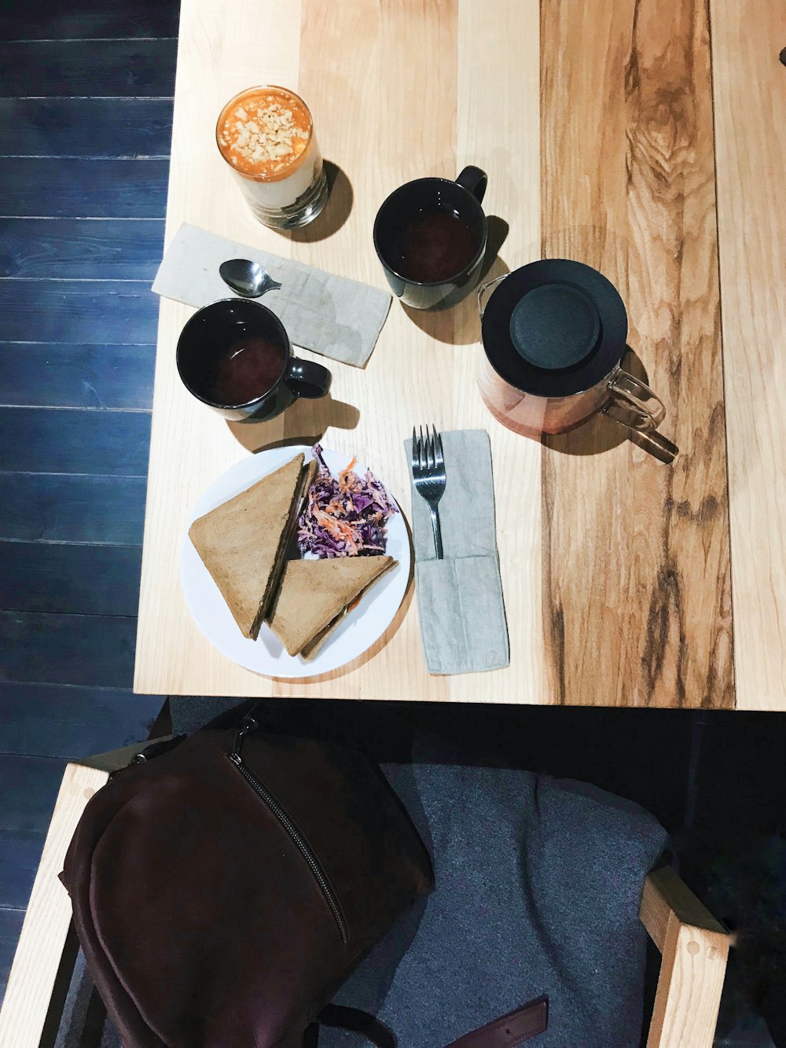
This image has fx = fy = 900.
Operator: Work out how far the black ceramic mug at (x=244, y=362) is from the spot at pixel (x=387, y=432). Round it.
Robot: 0.13 m
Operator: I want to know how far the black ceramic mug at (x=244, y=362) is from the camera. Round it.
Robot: 0.72 m
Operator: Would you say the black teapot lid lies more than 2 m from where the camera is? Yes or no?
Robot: No
